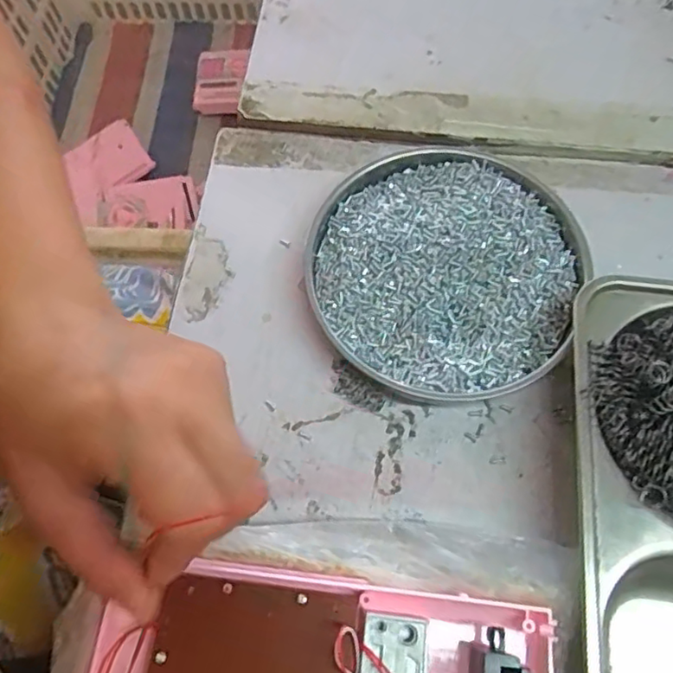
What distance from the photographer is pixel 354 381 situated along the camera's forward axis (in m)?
0.295

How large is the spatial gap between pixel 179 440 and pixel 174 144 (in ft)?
3.586

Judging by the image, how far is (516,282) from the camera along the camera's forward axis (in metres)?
0.294

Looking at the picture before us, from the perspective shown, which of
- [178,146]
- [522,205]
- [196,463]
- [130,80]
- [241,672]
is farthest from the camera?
[130,80]

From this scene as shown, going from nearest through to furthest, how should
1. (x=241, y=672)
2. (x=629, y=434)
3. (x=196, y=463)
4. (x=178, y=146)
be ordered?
(x=196, y=463)
(x=241, y=672)
(x=629, y=434)
(x=178, y=146)

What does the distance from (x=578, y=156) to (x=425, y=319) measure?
141 mm

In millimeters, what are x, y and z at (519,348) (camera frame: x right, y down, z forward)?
(86, 6, 283)

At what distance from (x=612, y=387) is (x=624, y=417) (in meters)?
0.013

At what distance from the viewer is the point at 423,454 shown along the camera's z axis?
11.11 inches

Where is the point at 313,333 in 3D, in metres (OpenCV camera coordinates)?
(-0.012, -0.002, 0.305)

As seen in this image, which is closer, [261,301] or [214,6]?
[261,301]

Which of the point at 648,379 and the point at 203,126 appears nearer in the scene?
the point at 648,379

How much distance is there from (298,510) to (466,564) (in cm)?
8.0

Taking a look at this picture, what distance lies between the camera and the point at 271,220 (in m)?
0.335

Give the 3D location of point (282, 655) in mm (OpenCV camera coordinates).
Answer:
(-20, 116, 218)

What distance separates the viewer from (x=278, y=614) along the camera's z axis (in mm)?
223

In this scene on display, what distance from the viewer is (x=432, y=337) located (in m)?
0.293

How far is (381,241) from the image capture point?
0.299m

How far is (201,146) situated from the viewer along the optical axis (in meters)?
1.162

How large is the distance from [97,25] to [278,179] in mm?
1221

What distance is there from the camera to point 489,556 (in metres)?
0.232

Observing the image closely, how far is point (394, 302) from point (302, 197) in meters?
0.092
